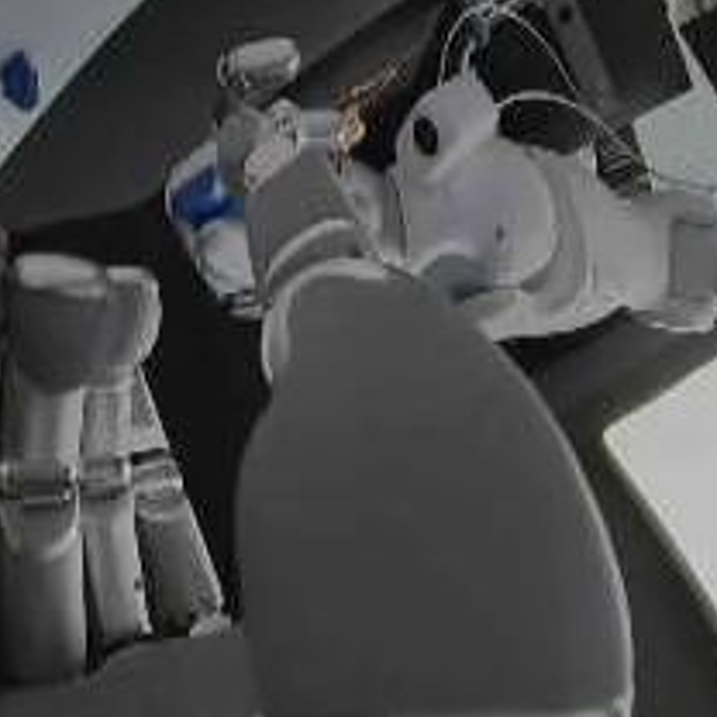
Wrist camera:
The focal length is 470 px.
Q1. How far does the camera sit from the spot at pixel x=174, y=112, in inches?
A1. Roughly 17.5 in

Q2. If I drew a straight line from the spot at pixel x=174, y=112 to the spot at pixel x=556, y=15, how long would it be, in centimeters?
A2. Roughly 100.8 cm

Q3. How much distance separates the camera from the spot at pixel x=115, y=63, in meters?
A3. Roughly 0.273 m

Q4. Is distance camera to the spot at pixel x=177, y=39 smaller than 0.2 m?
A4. No

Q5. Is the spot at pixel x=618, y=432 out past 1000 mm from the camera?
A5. Yes

